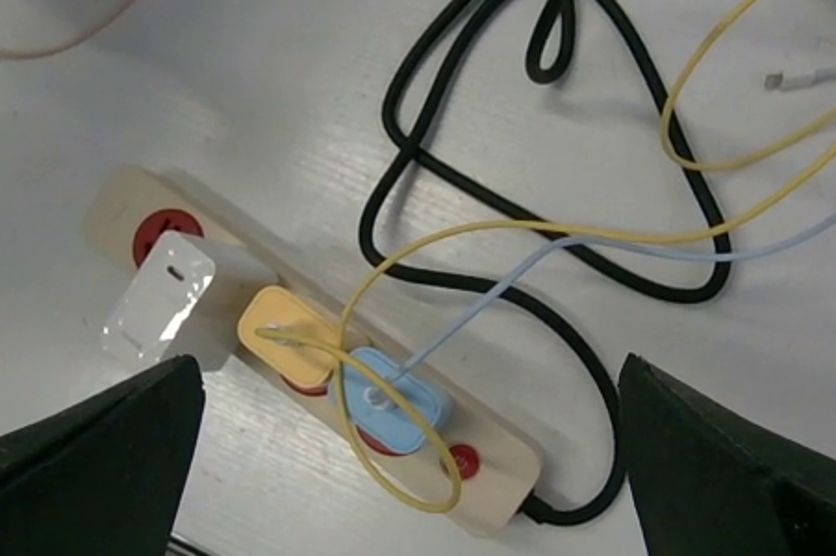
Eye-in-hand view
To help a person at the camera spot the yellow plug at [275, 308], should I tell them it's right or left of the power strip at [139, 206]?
right

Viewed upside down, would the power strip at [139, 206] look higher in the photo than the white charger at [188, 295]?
no

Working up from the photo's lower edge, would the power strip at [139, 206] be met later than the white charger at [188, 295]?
yes

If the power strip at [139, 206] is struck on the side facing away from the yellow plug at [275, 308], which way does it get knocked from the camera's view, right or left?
right

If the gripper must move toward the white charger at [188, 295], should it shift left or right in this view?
left

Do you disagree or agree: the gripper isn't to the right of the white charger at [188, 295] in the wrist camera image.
disagree

